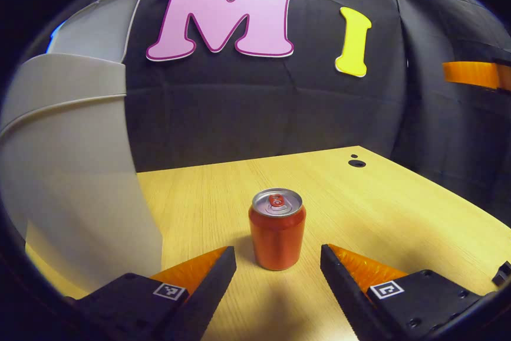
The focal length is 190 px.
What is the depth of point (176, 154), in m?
0.470
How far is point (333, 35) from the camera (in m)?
0.418
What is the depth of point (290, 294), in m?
0.188
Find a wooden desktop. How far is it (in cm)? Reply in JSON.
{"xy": [372, 210], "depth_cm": 36.0}
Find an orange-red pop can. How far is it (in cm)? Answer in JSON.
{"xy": [277, 230], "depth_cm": 19.0}
